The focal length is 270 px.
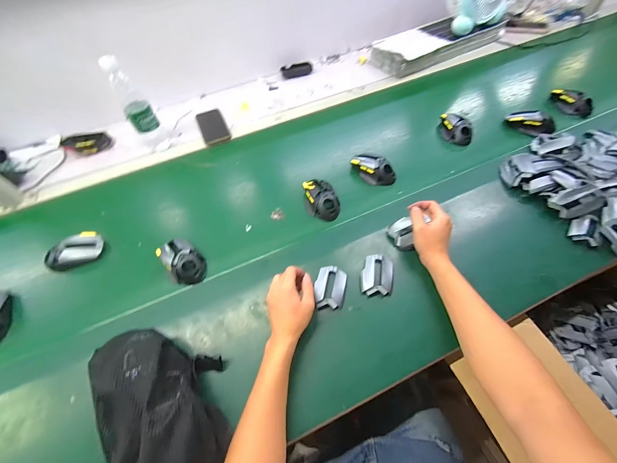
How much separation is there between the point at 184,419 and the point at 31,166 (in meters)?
0.805

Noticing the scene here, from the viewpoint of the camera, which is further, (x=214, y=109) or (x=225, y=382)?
(x=214, y=109)

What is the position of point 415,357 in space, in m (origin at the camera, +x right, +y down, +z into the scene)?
(0.178, 0.210, 0.441)

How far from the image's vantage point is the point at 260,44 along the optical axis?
41.15 inches

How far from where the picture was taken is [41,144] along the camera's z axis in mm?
782

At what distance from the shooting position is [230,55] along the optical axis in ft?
3.400

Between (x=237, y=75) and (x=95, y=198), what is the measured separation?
2.258ft

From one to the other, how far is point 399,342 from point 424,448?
19.1 centimetres

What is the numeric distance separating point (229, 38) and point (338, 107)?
609 millimetres

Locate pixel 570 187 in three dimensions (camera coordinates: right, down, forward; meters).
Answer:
(0.520, -0.087, 0.528)

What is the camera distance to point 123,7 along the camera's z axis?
0.829m

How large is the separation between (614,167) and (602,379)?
16.97 inches

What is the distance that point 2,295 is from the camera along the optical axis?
521mm

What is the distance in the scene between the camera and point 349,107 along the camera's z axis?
736 mm

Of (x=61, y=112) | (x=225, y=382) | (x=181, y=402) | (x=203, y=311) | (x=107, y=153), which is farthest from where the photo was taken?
(x=61, y=112)

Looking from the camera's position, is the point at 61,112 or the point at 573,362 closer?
the point at 573,362

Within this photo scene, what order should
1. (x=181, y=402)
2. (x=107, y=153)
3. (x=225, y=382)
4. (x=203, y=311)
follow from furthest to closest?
(x=107, y=153)
(x=203, y=311)
(x=225, y=382)
(x=181, y=402)

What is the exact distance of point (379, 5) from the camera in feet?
3.115

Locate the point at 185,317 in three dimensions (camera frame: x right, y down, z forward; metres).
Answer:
(-0.223, 0.156, 0.483)

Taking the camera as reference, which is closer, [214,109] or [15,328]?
[15,328]

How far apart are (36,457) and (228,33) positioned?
124.2 centimetres

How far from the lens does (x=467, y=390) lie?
43.2 cm

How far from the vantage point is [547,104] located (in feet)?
2.461
